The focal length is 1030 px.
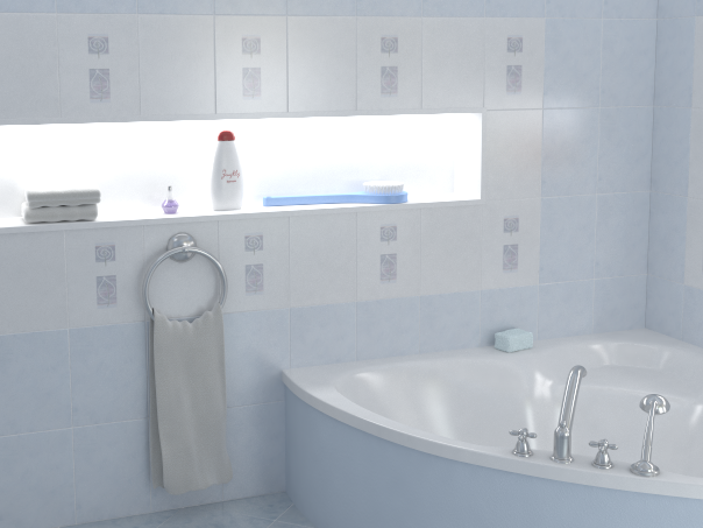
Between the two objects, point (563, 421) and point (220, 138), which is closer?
point (563, 421)

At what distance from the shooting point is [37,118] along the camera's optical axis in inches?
124

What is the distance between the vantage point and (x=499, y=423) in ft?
12.3

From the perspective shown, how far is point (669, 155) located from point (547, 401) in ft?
3.51

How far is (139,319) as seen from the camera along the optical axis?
11.1 ft

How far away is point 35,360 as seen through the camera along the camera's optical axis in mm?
3278

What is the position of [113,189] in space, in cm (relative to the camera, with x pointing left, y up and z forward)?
(81, 25, 347)

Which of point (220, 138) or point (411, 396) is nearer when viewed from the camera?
point (220, 138)

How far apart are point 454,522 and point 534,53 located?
176 centimetres

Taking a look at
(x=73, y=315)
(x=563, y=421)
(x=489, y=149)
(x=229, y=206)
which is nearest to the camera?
(x=563, y=421)

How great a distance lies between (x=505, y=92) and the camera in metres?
3.79

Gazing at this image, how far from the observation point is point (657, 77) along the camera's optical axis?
4.03m

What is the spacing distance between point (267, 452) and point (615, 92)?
188 cm

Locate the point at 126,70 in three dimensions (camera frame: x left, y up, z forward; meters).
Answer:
(0.72, 0.62, 3.23)

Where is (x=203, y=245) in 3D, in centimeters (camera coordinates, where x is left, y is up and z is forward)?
(50, 6, 343)

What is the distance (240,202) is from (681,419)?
1.68 m

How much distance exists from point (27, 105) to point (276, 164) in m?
0.93

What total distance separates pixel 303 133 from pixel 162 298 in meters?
0.80

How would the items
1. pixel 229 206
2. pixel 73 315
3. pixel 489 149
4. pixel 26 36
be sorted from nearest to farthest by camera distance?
pixel 26 36, pixel 73 315, pixel 229 206, pixel 489 149

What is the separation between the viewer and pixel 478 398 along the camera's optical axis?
375 centimetres

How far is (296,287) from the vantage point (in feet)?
11.8

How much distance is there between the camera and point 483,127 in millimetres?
3775

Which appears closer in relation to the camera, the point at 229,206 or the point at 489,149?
the point at 229,206
